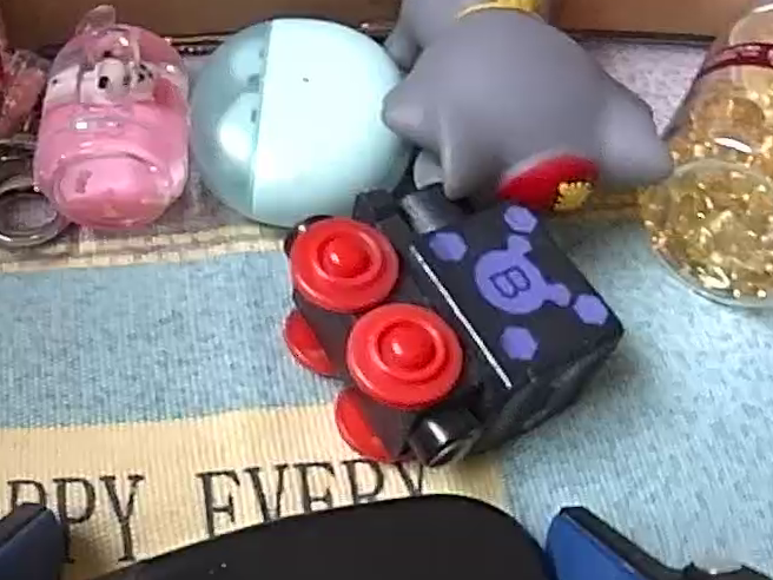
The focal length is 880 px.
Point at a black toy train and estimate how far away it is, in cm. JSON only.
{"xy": [457, 320], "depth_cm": 15.3}
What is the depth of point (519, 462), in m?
0.168
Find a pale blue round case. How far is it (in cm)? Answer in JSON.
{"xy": [292, 119], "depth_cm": 18.4}
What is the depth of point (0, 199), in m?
0.193
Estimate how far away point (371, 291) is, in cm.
15.5
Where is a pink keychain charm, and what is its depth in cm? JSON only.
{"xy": [110, 131], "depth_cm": 17.7}
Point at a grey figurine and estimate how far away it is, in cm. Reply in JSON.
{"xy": [504, 72], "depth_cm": 16.9}
